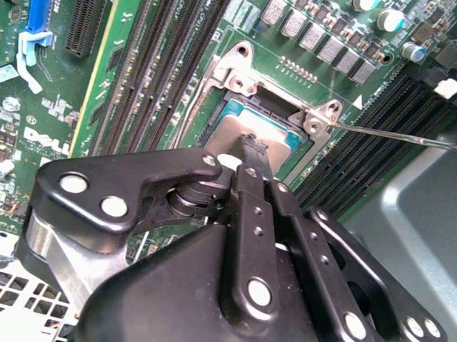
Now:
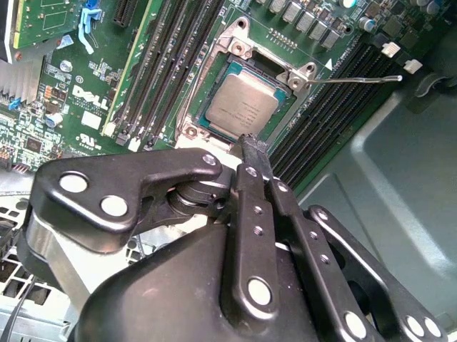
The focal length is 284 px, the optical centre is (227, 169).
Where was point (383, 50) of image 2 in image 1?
[437, 89]
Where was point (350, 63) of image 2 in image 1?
[387, 103]
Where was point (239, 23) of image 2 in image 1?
[240, 49]
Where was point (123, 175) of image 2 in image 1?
on the gripper
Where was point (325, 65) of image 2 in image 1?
[353, 104]
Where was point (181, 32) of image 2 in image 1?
[161, 62]
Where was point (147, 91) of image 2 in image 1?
[120, 134]
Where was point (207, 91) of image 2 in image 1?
[198, 134]
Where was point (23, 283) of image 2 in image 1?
out of view
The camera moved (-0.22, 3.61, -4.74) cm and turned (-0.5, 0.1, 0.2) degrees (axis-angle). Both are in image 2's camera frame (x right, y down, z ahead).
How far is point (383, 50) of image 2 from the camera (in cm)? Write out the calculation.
Match in image 1: (437, 89)
Lens distortion: small
Without the rotation = (437, 89) rotated by (0.5, -0.1, -0.2) degrees = (436, 86)
Parallax in x = 436 - 383 = 53 px
Pixels from centre = 436 - 227 = 209 px
Depth = (focal length * move right - pixels from centre * move ahead) / parallax = (284 * (-0.22) - 209 * (-4.74)) / 53 = (-62.48 - (-990.66)) / 53 = 928.18 / 53 = 17.5 cm
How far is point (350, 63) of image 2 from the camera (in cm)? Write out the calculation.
Match in image 1: (387, 103)
Lens distortion: small
Without the rotation = (387, 103) rotated by (0.5, -0.1, -0.2) degrees = (386, 100)
Parallax in y = 100 - 63 = 37 px
Pixels from centre = 100 - 169 = -69 px
Depth = (focal length * move down - pixels from centre * move ahead) / parallax = (284 * 3.61 - (-69) * (-4.74)) / 37 = (1025.24 - 327.06) / 37 = 698.18 / 37 = 18.9 cm
